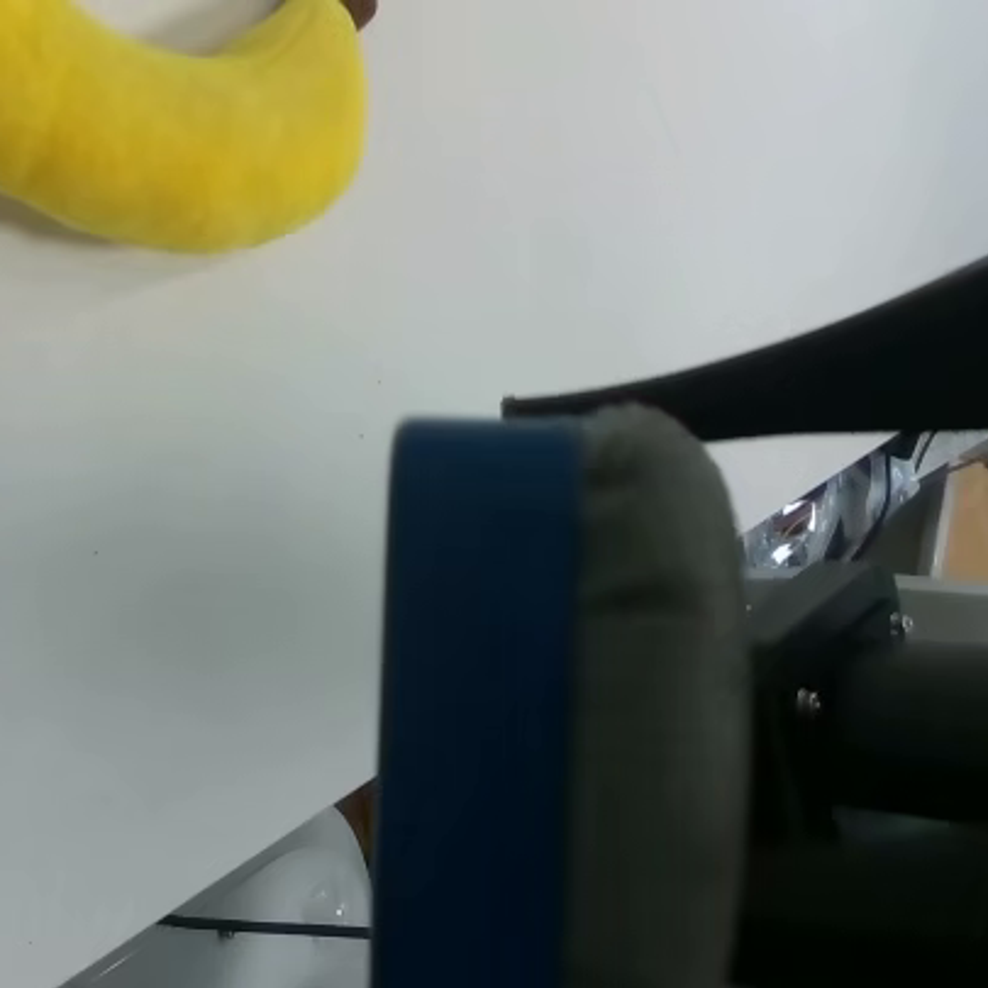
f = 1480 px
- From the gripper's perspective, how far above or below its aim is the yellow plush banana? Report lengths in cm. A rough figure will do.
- Up 3 centimetres.
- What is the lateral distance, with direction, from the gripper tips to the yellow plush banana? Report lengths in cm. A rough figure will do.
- Left 4 centimetres.
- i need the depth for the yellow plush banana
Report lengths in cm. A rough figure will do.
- 34 centimetres.
